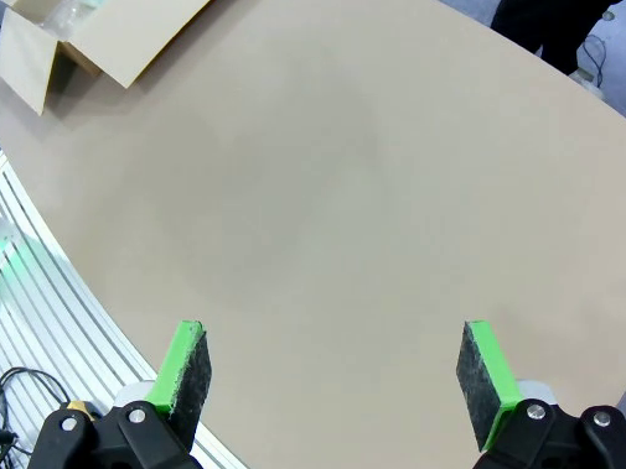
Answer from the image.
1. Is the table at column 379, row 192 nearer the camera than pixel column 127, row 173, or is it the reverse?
table at column 379, row 192
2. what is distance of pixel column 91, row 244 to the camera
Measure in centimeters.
54.6
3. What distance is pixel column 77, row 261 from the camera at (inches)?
21.4
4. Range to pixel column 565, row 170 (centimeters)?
45.1
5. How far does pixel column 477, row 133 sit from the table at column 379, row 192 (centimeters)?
13.5
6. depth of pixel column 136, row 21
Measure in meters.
0.523
